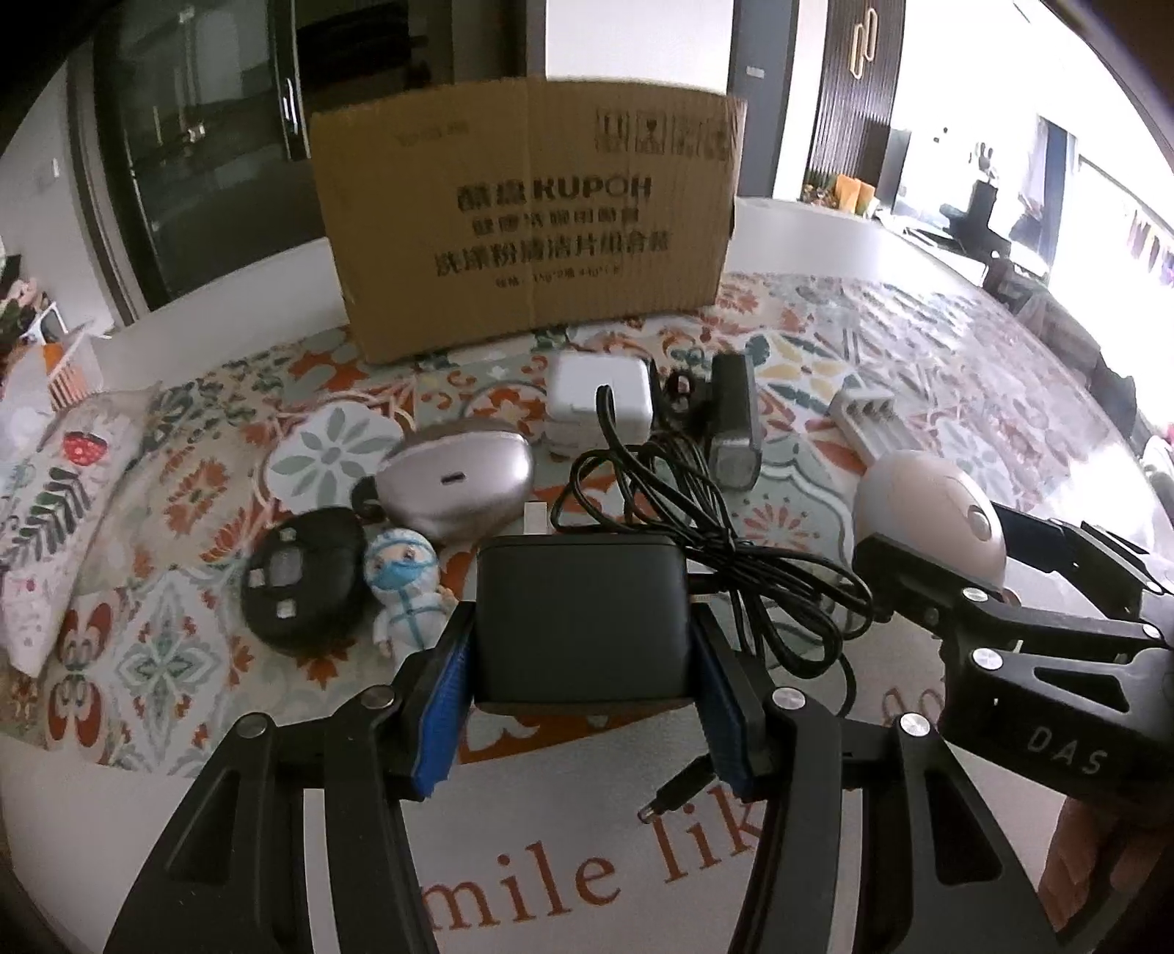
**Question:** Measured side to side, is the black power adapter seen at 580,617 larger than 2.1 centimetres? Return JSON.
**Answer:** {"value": true}

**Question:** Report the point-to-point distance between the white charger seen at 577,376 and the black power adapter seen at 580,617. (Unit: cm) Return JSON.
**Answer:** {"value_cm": 11.7}

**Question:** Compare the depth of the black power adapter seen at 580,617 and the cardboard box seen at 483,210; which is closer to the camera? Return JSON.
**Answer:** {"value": "black power adapter"}

